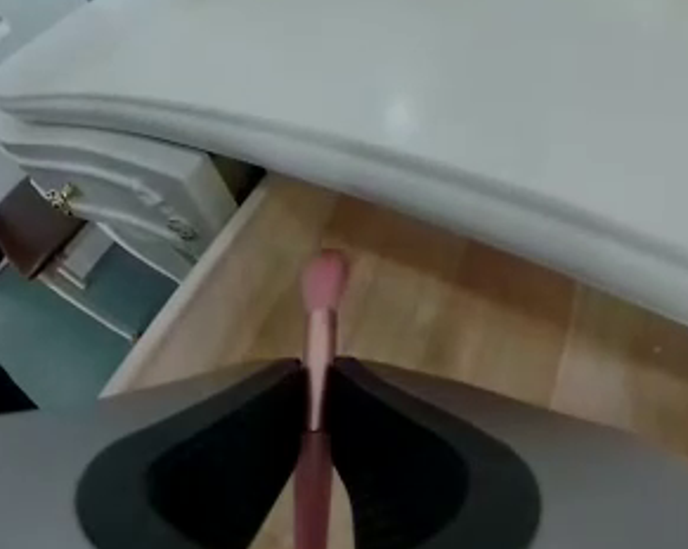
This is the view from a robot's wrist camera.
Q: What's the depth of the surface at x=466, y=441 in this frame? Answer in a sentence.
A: The surface at x=466, y=441 sits about 7.5cm away.
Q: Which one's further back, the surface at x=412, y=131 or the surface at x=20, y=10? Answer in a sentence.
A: The farther one is the surface at x=20, y=10.
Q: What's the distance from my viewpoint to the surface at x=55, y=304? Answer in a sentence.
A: That's 100.2cm.
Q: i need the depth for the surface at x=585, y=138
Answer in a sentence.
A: It's about 10.2cm away.
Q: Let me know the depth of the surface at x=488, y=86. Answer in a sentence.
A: The camera is 12.1cm from the surface at x=488, y=86.
